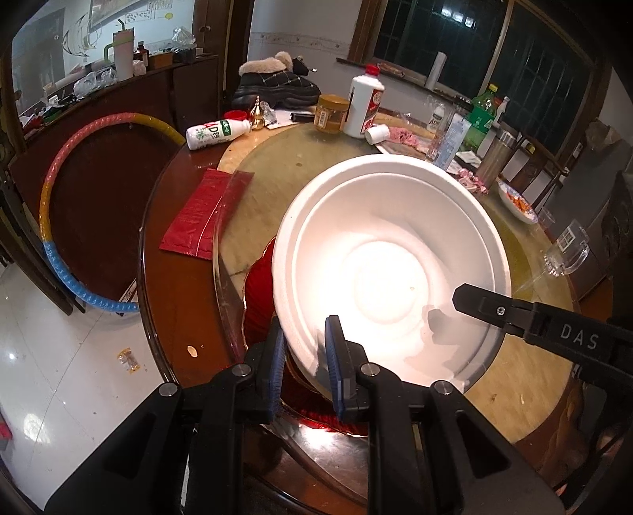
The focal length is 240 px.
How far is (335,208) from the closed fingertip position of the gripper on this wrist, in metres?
0.069

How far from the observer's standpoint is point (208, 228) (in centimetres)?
29.9

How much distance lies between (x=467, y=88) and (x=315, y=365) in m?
1.975

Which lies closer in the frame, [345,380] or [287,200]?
[345,380]

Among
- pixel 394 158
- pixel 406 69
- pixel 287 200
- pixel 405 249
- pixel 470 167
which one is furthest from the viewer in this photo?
pixel 406 69

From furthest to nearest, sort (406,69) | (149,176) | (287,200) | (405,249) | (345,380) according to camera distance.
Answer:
1. (406,69)
2. (149,176)
3. (287,200)
4. (405,249)
5. (345,380)

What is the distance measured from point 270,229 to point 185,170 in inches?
8.66

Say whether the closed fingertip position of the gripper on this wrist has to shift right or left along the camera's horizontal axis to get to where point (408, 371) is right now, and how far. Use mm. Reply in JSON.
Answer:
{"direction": "right", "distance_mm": 66}

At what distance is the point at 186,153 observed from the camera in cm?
42.7

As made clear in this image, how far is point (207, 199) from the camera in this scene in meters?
0.328

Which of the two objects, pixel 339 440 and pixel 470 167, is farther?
pixel 470 167

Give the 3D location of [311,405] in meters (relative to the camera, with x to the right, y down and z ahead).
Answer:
(0.005, 0.095, 0.140)

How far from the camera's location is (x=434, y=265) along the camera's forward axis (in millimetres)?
163

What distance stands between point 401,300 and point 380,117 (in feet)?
2.734

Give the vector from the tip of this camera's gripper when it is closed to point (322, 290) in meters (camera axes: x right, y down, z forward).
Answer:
(0.011, -0.016, 0.014)

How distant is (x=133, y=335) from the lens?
849 mm

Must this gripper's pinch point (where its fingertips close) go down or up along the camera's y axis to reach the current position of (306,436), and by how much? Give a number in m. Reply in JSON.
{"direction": "down", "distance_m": 0.131}

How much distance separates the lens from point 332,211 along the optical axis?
5.67 inches

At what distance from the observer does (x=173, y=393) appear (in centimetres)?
6.3

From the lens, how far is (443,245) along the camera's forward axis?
6.21 inches

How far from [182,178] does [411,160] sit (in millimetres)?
382

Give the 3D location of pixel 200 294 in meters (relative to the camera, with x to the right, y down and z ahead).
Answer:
(-0.119, 0.040, 0.258)

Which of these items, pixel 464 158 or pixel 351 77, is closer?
pixel 464 158

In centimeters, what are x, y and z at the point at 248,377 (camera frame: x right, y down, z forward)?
(-1.9, 4.0, 7.5)

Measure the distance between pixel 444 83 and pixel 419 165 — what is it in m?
1.799

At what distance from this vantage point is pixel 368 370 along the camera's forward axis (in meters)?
0.078

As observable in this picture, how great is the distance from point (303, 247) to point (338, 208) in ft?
0.117
